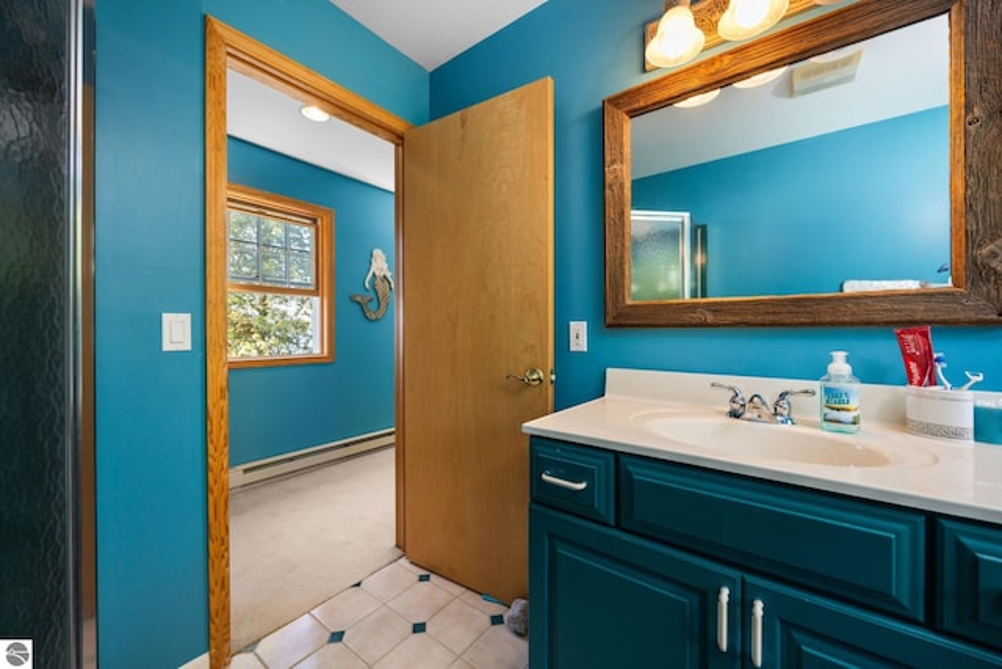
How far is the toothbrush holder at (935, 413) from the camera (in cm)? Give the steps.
Edges: (905, 413), (973, 413)
Physical span ≈ 15.0 cm
Span in pixels = 973 − 905 = 68 px
Focal length ≈ 380 px
Distance = focal length × physical span ÷ span in pixels = 380 × 15.0 ÷ 68 = 83.8 cm
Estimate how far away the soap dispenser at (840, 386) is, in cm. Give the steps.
Edges: (840, 350), (840, 432)
Physical span ≈ 20.0 cm
Span in pixels = 432 − 350 = 82 px
Distance = focal length × physical span ÷ span in pixels = 380 × 20.0 ÷ 82 = 92.7 cm
